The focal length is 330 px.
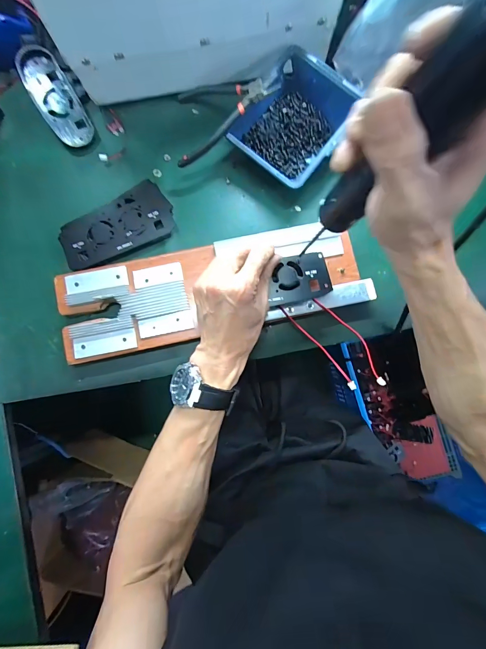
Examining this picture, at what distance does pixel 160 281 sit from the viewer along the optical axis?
1.329 ft

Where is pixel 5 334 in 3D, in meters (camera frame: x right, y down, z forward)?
(-0.302, 0.012, 0.414)

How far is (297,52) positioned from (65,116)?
30.8 cm

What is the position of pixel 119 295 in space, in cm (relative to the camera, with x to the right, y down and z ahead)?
(-15.0, -3.6, 39.6)

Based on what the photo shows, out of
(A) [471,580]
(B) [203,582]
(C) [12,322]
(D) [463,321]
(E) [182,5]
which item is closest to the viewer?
(A) [471,580]

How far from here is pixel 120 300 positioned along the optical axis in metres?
0.40

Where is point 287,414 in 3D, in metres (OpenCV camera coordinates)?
(0.075, 0.151, 0.545)

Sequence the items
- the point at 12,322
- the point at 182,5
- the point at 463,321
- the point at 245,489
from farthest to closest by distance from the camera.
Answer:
the point at 245,489 → the point at 12,322 → the point at 182,5 → the point at 463,321

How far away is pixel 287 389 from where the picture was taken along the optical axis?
21.75 inches

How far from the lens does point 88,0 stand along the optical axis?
33.1 cm

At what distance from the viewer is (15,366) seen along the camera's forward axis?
40.3cm

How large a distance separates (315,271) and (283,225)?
0.09m

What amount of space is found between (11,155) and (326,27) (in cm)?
43.2

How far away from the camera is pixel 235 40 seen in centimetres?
37.9

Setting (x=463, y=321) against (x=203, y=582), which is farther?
(x=203, y=582)

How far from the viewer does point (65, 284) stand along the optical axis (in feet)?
1.31

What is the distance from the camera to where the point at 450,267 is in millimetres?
234

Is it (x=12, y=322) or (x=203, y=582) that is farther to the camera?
(x=12, y=322)

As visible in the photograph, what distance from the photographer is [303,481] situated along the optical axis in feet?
1.47

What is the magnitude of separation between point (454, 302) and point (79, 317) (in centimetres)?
41.1

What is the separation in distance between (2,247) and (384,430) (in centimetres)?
111.0

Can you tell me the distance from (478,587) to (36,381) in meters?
0.45
